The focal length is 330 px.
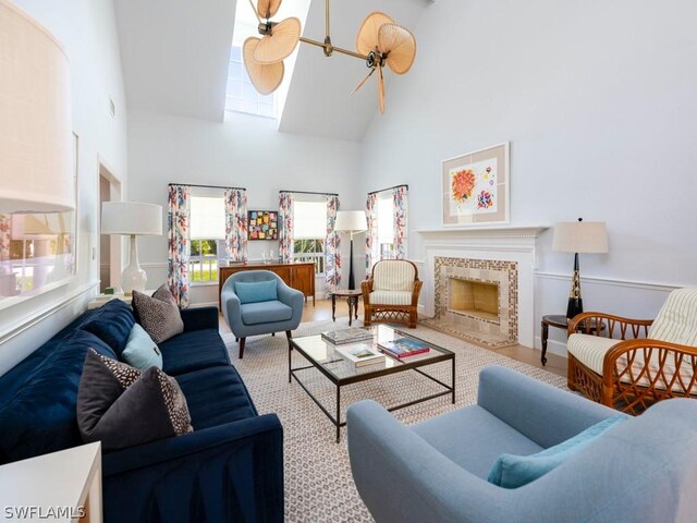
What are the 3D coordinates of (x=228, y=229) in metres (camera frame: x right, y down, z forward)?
(-2.17, -0.58, 5.95)

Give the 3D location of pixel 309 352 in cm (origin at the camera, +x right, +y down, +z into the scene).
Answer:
(-30, 70, 253)

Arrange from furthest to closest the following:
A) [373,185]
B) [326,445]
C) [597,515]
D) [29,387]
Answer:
[373,185] > [326,445] > [29,387] > [597,515]

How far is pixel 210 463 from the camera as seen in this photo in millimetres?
1125

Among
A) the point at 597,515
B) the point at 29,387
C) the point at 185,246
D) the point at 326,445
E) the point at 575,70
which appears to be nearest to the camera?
the point at 597,515

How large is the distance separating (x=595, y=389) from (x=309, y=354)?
206 centimetres

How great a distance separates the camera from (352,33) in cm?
521

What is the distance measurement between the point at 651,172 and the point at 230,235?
5.68m

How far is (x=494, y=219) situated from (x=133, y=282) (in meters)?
4.26

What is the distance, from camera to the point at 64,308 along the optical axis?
7.60ft

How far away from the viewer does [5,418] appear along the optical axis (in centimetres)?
92

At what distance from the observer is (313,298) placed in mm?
6383

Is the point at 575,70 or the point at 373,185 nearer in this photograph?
the point at 575,70

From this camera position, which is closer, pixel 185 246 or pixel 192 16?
pixel 192 16

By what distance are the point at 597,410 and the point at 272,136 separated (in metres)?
6.39

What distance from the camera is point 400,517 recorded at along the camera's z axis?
1.02 meters

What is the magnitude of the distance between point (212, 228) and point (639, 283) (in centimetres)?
593

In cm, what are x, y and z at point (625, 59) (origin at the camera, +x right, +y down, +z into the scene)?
(250, -182, 297)

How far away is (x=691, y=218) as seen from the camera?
8.61ft

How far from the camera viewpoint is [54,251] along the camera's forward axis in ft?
6.92

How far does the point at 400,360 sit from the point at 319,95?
17.5 ft

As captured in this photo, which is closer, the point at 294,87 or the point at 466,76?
the point at 466,76

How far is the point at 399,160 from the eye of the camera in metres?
5.97
